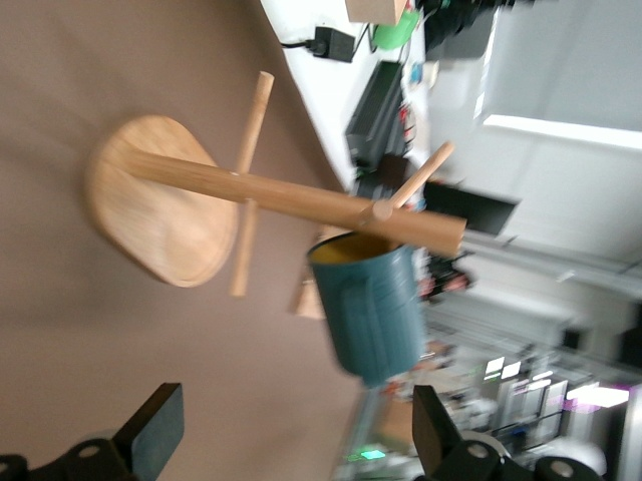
in gripper frame, up/down to the mug @ x=366, y=285? Reply in plain English.

Nudge it 27 millimeters up.

How far forward until the jaws are level with the mug @ x=366, y=285? Reply in plain English.

Something like 99 millimeters.

Could you tell me how far to the left or right the mug @ x=366, y=285 is from the fingers? Reply in plain English.

38 millimeters right to line up with the mug @ x=366, y=285.

